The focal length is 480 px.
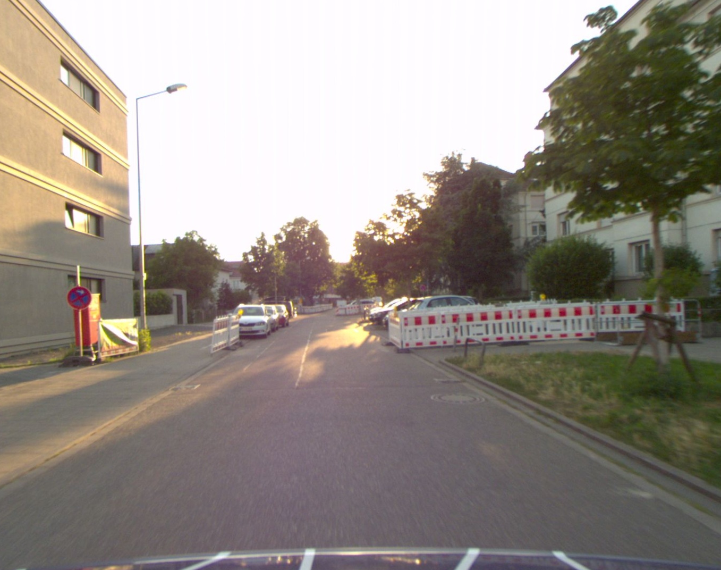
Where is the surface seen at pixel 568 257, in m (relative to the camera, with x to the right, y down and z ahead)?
(10.22, -1.32, 25.70)

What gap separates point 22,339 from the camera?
14778 millimetres

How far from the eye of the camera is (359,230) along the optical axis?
35.2m

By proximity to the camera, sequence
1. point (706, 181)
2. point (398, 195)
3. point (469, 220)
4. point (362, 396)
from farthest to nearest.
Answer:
point (469, 220), point (398, 195), point (362, 396), point (706, 181)

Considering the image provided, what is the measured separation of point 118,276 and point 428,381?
18.7m

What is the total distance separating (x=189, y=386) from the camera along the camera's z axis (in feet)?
31.9

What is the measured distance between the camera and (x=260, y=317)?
20.8 metres

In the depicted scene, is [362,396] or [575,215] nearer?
[575,215]

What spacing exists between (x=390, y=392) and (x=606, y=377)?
3709 mm

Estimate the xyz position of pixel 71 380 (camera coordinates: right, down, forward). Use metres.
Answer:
(-6.42, 2.11, 9.94)

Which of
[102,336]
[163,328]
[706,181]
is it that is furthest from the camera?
[163,328]

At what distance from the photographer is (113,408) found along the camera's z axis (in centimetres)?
760

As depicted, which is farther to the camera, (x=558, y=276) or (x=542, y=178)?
(x=558, y=276)

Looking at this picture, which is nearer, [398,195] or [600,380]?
[600,380]

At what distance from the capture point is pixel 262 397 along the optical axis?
817 cm

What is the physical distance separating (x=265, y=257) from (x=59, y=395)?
117 ft

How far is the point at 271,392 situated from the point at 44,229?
1326 cm

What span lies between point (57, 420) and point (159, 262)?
133 feet

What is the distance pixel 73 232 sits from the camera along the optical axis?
18.5 metres

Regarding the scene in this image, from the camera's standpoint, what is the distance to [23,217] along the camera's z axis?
15.2 m

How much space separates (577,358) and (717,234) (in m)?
15.2

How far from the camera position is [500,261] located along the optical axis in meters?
36.6

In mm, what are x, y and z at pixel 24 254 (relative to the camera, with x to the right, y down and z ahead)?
(-11359, -1010, 15172)
